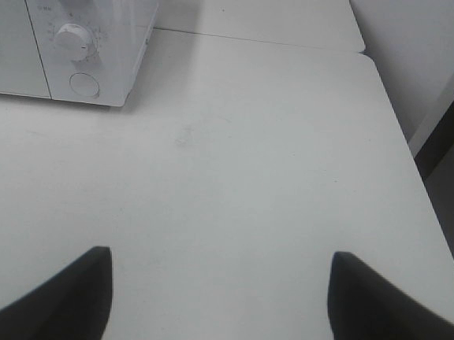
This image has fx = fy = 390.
1. Robot self-check: advance 20 in in gripper direction; still short of the microwave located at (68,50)?
no
2. I need the approach-axis distance from the fingertips to the round button located at (84,84).
roughly 15.8 in
3. Which way to the round button located at (84,84) from the tool tip, left or right?
left
4. hmm, the microwave... left of my hand or right?
left
